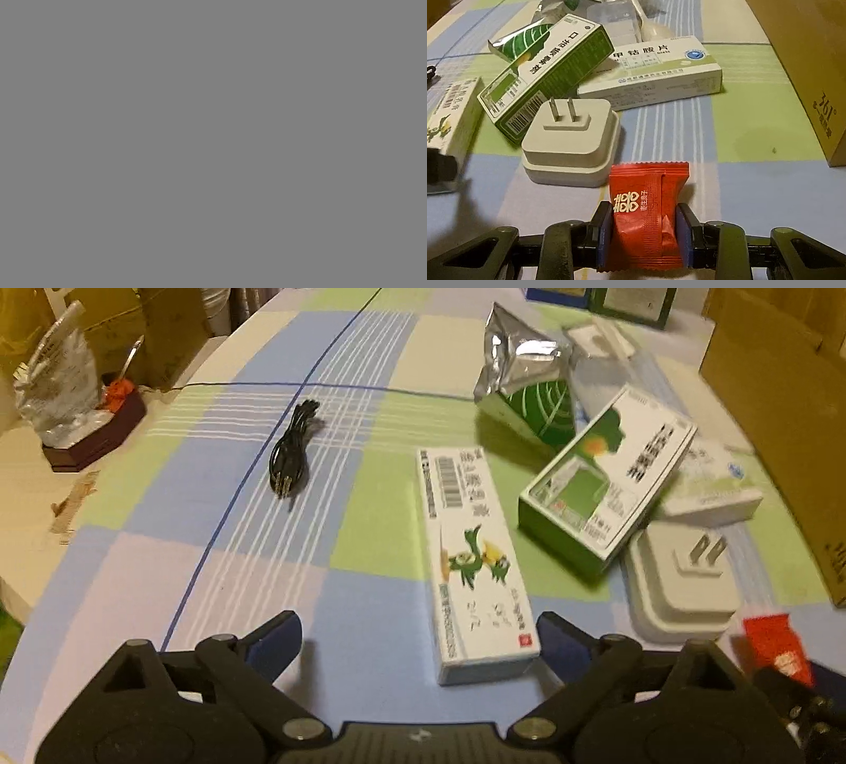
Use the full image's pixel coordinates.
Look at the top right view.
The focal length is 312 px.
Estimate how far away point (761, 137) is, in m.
0.223
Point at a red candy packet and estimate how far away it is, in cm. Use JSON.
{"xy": [647, 214], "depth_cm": 13.1}
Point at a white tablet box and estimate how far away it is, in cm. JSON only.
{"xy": [652, 74], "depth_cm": 24.9}
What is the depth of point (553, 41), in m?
0.245
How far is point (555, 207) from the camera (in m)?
0.193
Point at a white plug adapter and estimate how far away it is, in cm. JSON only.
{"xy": [571, 147], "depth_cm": 19.1}
